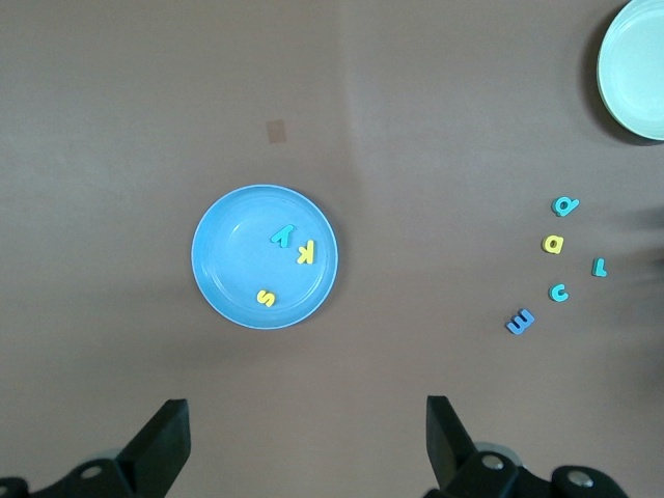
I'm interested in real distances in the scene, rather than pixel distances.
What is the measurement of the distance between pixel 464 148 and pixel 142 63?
1.477 ft

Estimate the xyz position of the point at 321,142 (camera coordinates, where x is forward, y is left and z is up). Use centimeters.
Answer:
(55.0, 1.9, 15.2)

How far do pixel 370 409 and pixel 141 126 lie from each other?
51.8 centimetres

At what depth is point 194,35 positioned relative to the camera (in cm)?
53.0

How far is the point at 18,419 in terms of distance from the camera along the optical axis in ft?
1.94

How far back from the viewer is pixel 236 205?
0.55 m

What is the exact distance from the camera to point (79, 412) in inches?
23.32

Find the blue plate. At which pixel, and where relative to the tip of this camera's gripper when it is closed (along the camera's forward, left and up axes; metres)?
(233, 265), offset (0.399, 0.131, 0.046)

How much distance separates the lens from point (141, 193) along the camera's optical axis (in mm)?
555

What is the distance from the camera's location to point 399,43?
53.5cm

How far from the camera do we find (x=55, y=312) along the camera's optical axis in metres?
0.57

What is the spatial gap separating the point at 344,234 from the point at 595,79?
403 millimetres

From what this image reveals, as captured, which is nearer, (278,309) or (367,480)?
(278,309)

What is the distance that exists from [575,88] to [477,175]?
0.577 ft

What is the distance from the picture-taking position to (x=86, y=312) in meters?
0.57

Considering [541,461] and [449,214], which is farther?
[541,461]

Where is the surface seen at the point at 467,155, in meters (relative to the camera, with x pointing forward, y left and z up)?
(0.555, -0.183, 0.136)
